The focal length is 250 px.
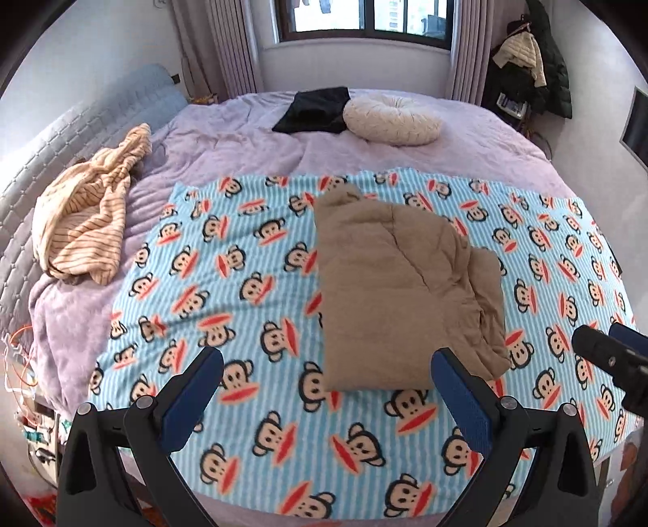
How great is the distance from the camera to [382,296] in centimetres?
33.2

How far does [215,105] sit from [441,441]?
64.59 inches

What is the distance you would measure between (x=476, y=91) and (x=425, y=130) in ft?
4.164

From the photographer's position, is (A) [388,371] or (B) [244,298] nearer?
(A) [388,371]

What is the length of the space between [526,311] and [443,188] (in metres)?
0.387

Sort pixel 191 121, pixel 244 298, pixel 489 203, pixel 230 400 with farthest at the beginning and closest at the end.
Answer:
pixel 191 121 → pixel 489 203 → pixel 244 298 → pixel 230 400

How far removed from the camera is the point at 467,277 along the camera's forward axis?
0.364 metres

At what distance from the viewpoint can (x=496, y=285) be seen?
0.345m

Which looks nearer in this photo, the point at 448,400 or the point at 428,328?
the point at 448,400

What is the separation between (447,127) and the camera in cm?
82.9

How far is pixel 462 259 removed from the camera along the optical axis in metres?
0.358

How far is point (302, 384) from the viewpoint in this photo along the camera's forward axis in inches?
14.44

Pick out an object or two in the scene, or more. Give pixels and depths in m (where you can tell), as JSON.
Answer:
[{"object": "crumpled cream striped garment", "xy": [89, 219]}, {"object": "blue striped monkey-print blanket", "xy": [227, 292], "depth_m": 0.472}, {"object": "round cream cushion", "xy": [393, 118], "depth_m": 0.677}, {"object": "brown garment", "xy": [397, 292], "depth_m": 0.330}, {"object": "grey headboard", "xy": [24, 195]}, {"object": "lilac bedspread", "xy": [466, 150], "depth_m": 0.721}]

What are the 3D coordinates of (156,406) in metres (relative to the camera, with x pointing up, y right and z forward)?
(-0.044, -0.058, 0.062)

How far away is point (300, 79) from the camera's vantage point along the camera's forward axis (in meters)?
1.457

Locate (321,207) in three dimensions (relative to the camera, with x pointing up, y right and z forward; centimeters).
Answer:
(13.4, -1.0, 46.9)

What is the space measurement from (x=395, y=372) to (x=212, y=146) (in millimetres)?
1048

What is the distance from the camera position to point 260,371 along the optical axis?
381mm
